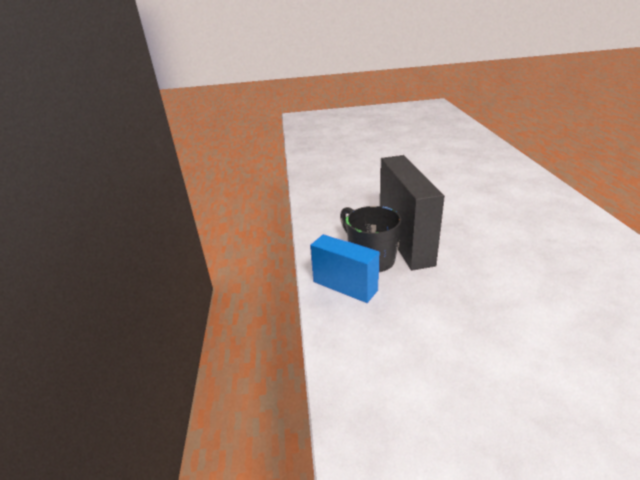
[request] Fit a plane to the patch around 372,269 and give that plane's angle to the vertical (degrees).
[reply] 0
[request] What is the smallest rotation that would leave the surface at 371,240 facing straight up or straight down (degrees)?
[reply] 88
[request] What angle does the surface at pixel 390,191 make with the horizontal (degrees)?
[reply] 90
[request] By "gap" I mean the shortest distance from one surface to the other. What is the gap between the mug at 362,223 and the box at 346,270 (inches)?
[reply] 0.8
